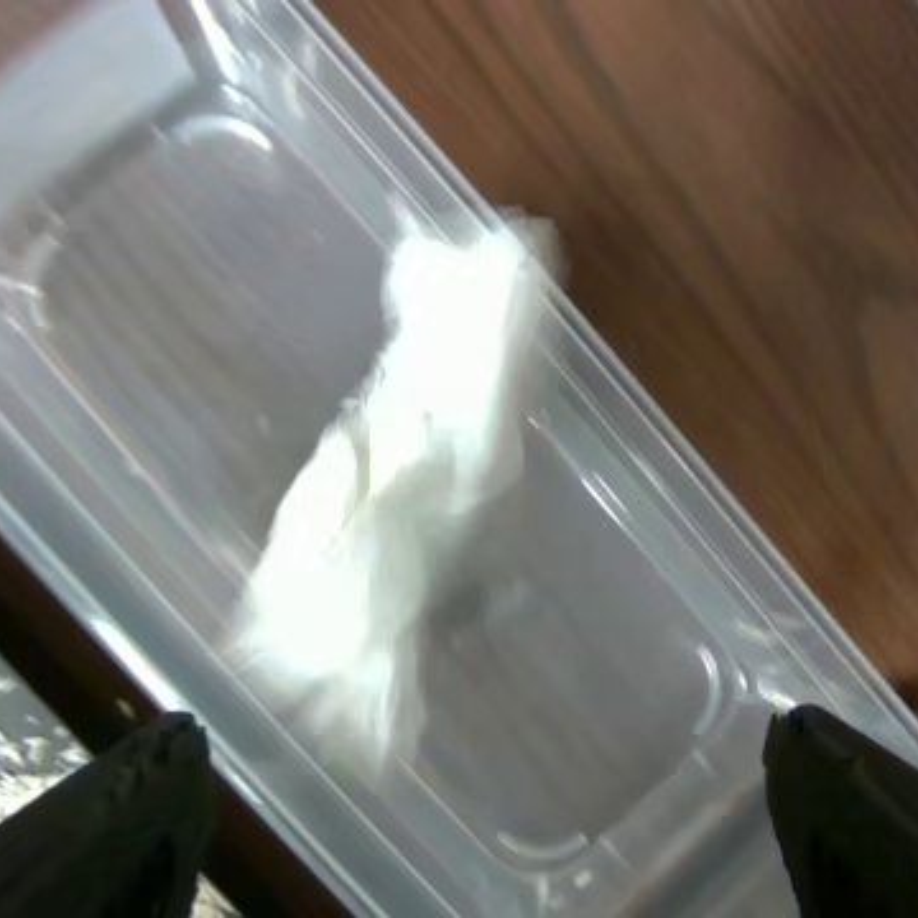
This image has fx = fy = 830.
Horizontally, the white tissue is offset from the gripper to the left.
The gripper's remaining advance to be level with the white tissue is 18.7 cm.
